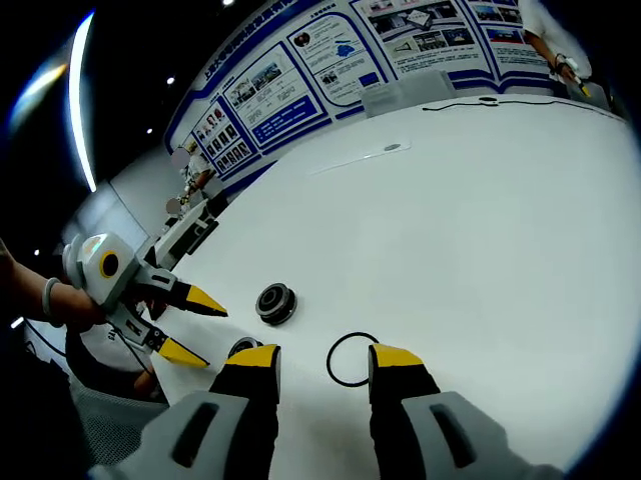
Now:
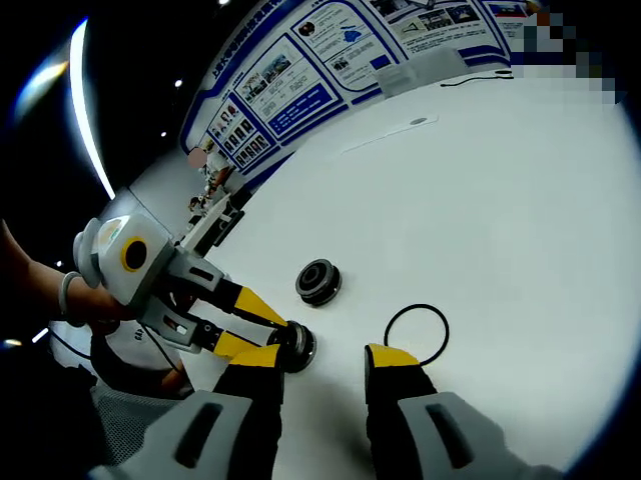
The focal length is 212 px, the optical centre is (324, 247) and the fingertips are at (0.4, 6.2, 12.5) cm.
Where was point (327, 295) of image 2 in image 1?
[282, 316]
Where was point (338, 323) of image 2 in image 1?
[291, 341]
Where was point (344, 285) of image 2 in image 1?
[298, 308]
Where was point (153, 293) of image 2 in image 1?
[121, 299]
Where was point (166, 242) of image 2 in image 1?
[133, 258]
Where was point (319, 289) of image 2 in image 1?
[276, 311]
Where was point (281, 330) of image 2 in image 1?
[242, 344]
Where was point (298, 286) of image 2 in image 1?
[258, 306]
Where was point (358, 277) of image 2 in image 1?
[311, 302]
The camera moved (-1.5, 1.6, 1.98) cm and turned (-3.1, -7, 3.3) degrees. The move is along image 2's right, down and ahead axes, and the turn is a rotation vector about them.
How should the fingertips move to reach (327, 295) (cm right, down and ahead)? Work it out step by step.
In image 1: (282, 316)
Lens distortion: too large to triangulate
Estimated depth ~ 18.0 cm
Right of the camera = (x - centre x) * depth / focal length = (327 - 324) * 18.0 / 212 = 0.3 cm
Down from the camera = (y - centre y) * depth / focal length = (295 - 247) * 18.0 / 212 = 4.1 cm
From the fingertips = (right, down, depth) - fingertips = (0.3, 4.1, 18.0) - (0.4, 6.2, 12.5) = (-0.1, -2.1, 5.5) cm
Between the fingers? no
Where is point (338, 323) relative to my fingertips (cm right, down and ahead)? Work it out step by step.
In image 1: (291, 341)
Lens distortion: too large to triangulate
Estimated depth ~ 16.2 cm
Right of the camera ~ 1.1 cm
Down from the camera ~ 6.1 cm
From the fingertips = (right, down, depth) - fingertips = (1.1, 6.1, 16.2) - (0.4, 6.2, 12.5) = (0.7, -0.1, 3.7) cm
Between the fingers? no
